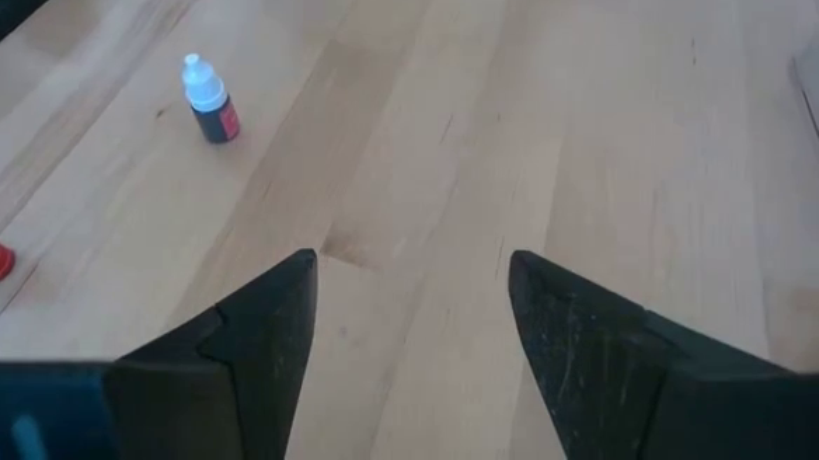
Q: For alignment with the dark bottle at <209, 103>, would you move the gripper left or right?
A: Left
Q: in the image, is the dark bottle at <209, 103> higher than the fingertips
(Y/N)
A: Y
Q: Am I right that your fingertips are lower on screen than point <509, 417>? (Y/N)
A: N
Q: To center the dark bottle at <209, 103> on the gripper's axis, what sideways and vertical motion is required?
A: 8.3 centimeters left / 2.8 centimeters up
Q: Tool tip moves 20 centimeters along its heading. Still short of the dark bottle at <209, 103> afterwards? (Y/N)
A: N
